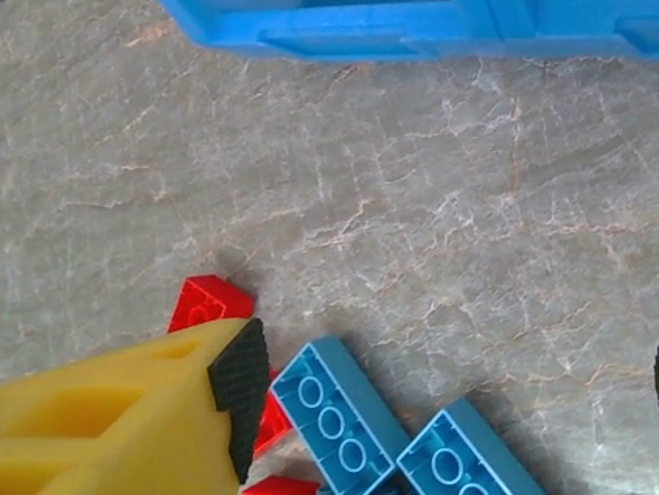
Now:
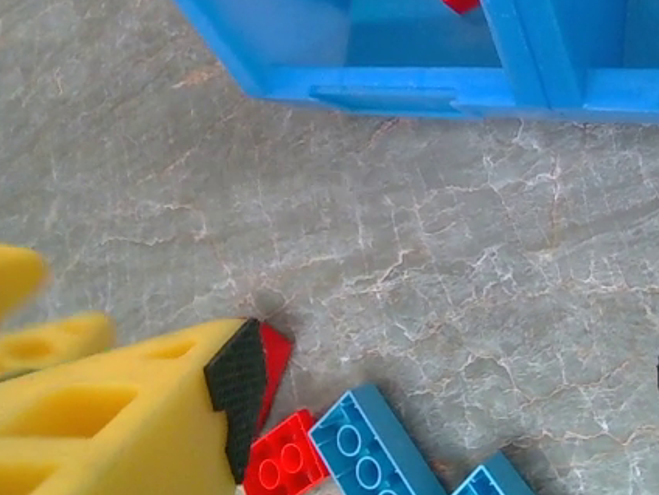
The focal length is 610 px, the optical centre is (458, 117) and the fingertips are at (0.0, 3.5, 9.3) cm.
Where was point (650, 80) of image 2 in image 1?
[604, 5]
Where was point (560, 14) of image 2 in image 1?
out of view
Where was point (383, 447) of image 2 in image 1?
[345, 397]
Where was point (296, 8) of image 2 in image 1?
out of view
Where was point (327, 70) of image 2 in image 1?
[276, 13]
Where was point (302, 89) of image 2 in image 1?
[251, 34]
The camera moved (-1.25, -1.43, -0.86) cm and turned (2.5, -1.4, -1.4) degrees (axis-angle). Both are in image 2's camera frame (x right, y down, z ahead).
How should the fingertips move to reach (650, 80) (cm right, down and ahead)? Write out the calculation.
Same point in image 1: (604, 5)
Lens distortion: small
Corrected for the turn = (604, 5) rotated by (-2.5, 1.4, 1.4) degrees = (621, 35)
Disparity in y = 35 − 80 = -45 px
Pixels from centre = 35 − 117 = -82 px
Depth = (focal length × move down − pixels from centre × move ahead) ÷ disparity = (610 × (-1.43) − (-82) × (-0.86)) ÷ (-45) = (-872.3 − 70.52) ÷ (-45) = -942.82 ÷ (-45) = 21.0 cm
Right of the camera = (x − centre x) × depth ÷ focal length = (650 − 458) × 21.0 ÷ 610 = 6.6 cm
Down from the camera = (y − centre y) × depth ÷ focal length = (80 − 117) × 21.0 ÷ 610 = -1.3 cm
Offset = (right, down, depth) − fingertips = (6.6, -1.3, 21.0) − (0.0, 3.5, 9.3) = (6.6, -4.8, 11.7) cm
If I closed now, would that point be between the fingertips? no
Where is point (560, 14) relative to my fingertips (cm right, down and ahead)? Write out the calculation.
Same point in image 1: out of view, so can't triangulate
Depth ≈ 19.2 cm
Right of the camera = (x − centre x) × depth ÷ focal length = (560 − 458) × 19.2 ÷ 610 = 3.2 cm
Down from the camera = (y − centre y) × depth ÷ focal length = (14 − 117) × 19.2 ÷ 610 = -3.2 cm
Offset = (right, down, depth) − fingertips = (3.2, -3.2, 19.2) − (0.0, 3.5, 9.3) = (3.2, -6.7, 9.9) cm
If I closed now, would that point be between the fingertips? no
